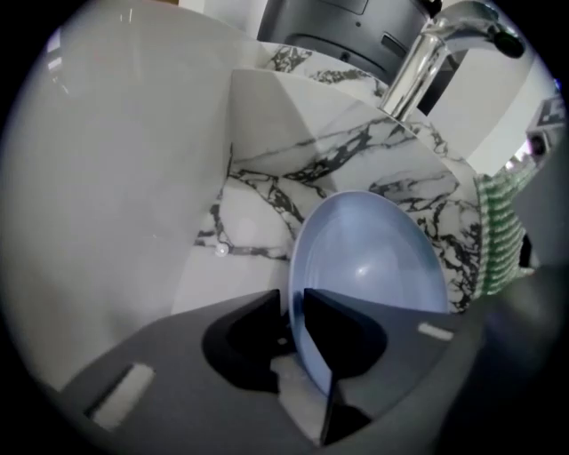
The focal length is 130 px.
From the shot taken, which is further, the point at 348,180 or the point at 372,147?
the point at 348,180

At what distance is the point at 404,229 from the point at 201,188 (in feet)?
0.83

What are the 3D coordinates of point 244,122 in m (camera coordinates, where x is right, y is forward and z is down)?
(-0.050, 0.128, -0.120)

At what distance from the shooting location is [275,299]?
0.285 ft

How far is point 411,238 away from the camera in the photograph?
0.15 metres

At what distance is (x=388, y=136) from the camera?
11.8 cm

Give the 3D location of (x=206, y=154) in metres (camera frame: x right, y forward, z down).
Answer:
(-0.075, 0.104, -0.067)

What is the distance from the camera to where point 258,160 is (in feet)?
0.57

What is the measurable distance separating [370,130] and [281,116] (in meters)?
0.10

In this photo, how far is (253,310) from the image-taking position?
0.216 feet

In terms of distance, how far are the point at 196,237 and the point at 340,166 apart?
196 millimetres

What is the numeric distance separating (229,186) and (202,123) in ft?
0.30

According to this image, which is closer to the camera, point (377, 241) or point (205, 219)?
point (205, 219)

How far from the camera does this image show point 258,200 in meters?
0.16

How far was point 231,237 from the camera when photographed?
0.13m

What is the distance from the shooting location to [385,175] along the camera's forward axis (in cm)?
16.6

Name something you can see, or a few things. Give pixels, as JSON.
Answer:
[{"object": "plate", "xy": [373, 267]}]

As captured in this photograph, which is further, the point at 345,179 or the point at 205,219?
the point at 345,179
